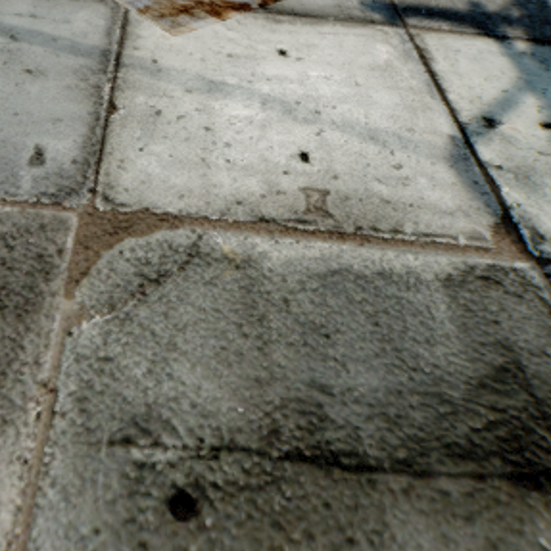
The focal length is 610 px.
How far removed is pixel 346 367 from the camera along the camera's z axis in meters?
2.27

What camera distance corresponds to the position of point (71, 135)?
2.75 meters

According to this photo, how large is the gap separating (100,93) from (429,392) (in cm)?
207

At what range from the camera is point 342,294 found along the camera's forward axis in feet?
8.16

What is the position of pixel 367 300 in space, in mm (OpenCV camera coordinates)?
(328, 79, 2498)

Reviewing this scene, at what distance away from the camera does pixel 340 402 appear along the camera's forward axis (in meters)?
2.17

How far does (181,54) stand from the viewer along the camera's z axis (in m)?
3.44

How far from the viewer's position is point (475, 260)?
9.16ft

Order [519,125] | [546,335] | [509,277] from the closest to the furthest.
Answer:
1. [546,335]
2. [509,277]
3. [519,125]

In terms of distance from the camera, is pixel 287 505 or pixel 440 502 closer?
pixel 287 505

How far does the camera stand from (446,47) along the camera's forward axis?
13.5ft

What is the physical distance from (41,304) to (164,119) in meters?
1.28

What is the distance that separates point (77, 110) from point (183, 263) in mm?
1113

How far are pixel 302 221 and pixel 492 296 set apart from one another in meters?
0.78

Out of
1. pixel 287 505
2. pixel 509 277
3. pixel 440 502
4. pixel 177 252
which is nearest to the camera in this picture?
pixel 287 505

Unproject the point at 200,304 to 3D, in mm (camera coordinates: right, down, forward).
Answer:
(-287, 98, 2287)

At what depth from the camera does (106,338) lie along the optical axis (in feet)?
6.86

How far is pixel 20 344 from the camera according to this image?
1.99 metres

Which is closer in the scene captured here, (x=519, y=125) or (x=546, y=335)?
(x=546, y=335)

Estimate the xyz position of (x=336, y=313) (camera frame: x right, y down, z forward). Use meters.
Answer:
(0.21, 0.13, 2.42)

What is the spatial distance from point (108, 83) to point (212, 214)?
1.09 m

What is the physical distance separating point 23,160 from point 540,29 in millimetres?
3769

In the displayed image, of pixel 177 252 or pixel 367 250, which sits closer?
pixel 177 252
